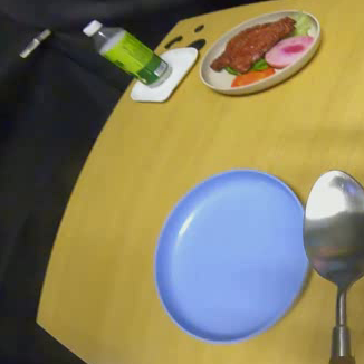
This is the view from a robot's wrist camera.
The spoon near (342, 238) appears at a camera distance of 16.4 centimeters.
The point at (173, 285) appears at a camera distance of 42.5 centimeters.
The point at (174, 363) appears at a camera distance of 39.3 centimeters.
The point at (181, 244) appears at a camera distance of 44.7 centimeters.
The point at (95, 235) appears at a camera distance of 60.2 centimeters.
